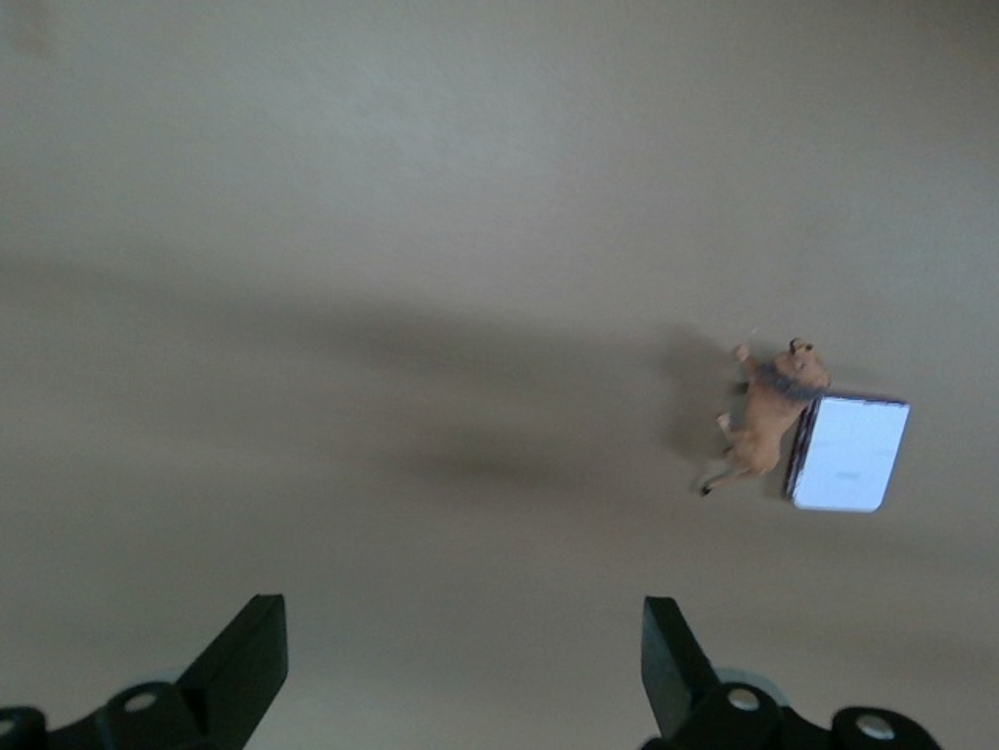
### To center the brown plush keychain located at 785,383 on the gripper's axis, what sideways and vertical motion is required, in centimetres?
To line the gripper up with the brown plush keychain located at 785,383 in its own frame, it should move 17.8 centimetres to the right and 4.4 centimetres up.

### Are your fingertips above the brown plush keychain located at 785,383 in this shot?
No.

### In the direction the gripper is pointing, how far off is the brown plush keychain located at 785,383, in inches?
The approach-axis offset between the TCP and the brown plush keychain located at 785,383 is 7.9 inches.

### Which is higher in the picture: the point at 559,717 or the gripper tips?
In the picture, the gripper tips appear higher than the point at 559,717.

